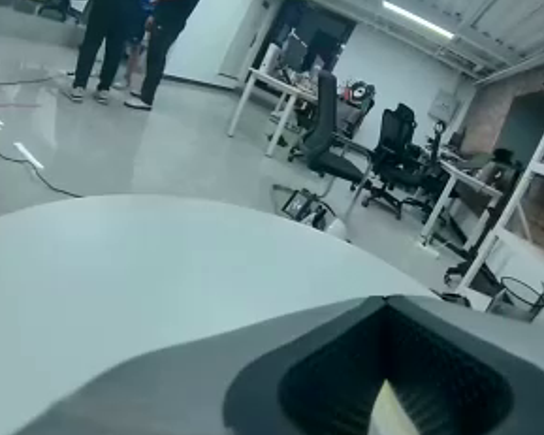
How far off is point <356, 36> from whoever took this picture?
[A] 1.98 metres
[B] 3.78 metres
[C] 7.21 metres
[B] 3.78 metres
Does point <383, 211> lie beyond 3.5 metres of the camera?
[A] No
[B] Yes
[A] No
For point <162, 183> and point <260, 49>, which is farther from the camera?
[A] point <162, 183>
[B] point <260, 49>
[B] point <260, 49>
